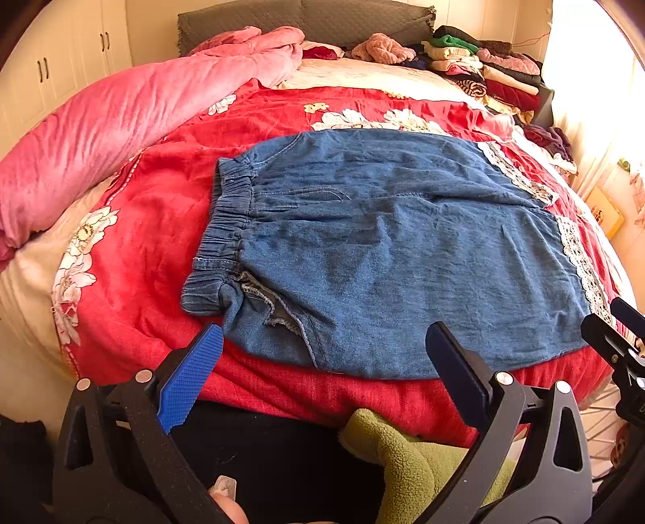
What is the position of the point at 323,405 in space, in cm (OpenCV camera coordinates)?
(0.1, 9.7, 14.3)

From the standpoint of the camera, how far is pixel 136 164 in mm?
303

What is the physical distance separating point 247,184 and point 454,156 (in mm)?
319

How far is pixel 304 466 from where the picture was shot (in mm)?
120

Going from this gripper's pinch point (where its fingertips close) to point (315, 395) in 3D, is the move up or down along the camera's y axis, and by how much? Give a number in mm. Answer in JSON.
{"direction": "down", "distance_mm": 55}

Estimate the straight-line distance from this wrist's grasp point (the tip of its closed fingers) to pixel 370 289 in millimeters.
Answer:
67

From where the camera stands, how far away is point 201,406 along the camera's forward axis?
5.26 inches

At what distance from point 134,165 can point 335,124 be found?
349mm

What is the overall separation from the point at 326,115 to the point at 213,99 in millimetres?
307

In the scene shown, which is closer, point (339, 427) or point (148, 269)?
point (339, 427)

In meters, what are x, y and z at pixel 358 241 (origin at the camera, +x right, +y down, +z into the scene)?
(0.031, -0.014, 0.208)

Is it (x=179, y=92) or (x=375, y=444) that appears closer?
(x=375, y=444)

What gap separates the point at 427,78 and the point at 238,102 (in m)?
1.148

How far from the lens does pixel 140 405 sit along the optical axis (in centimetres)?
4.9

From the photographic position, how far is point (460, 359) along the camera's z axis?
76 millimetres

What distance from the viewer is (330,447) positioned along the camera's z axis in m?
0.132

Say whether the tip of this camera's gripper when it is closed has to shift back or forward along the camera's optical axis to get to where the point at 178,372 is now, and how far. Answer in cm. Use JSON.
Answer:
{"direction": "back", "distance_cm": 6.2}

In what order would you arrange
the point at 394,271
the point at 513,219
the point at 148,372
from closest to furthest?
the point at 148,372, the point at 394,271, the point at 513,219

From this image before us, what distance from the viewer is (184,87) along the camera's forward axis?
15.40 inches

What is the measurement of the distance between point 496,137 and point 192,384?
727 millimetres

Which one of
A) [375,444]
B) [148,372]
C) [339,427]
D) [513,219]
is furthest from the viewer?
[513,219]

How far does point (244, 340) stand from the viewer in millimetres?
147

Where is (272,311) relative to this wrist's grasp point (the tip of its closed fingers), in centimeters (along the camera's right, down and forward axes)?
(-3.2, 0.0, 2.7)

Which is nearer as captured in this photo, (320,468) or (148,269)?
(320,468)

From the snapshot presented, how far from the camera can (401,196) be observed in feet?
0.771

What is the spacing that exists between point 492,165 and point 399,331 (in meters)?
0.407

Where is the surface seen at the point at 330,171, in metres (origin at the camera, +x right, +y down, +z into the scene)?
(0.010, -0.100, 0.276)
